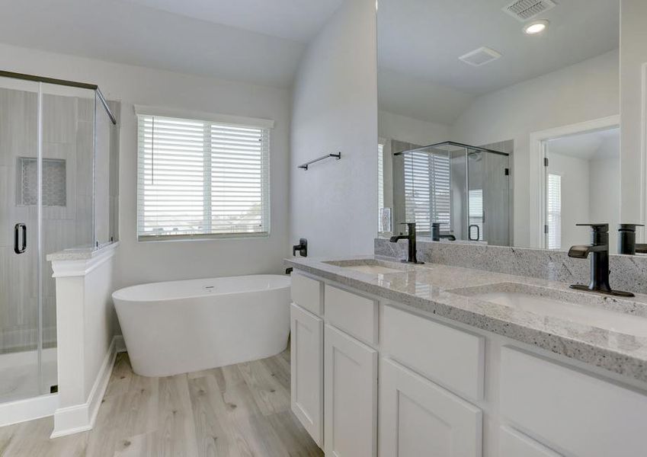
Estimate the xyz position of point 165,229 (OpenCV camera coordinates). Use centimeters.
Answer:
(-144, 1, 305)

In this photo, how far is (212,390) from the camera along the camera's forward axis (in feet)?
7.20

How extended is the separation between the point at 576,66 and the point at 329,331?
1.30 metres

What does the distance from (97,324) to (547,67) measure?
2725mm

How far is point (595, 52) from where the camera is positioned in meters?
1.07

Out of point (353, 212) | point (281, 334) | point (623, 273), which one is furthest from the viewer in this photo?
point (281, 334)

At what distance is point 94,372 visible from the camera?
6.67 feet

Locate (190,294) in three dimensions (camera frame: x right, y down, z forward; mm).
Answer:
(-1165, 579, 2938)

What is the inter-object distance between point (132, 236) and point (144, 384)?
4.17ft

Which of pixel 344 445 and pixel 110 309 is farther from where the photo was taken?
pixel 110 309

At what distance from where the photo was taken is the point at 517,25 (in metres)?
1.29

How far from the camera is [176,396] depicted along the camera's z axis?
2123 mm

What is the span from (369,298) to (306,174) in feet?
6.92

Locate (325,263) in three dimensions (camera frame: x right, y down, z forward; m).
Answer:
(0.01, 0.17, 1.63)

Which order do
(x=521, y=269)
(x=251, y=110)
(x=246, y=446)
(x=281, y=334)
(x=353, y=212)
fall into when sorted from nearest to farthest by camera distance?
(x=521, y=269) → (x=246, y=446) → (x=353, y=212) → (x=281, y=334) → (x=251, y=110)

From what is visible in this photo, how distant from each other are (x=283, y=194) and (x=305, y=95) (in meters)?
1.01

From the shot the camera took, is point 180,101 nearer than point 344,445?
No

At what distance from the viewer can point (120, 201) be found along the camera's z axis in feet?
9.51

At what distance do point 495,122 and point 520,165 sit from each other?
24 centimetres

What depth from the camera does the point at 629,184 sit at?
39.3 inches

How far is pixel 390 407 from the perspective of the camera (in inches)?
40.4

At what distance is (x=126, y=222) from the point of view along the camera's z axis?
2912 mm

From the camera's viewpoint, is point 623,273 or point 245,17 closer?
point 623,273
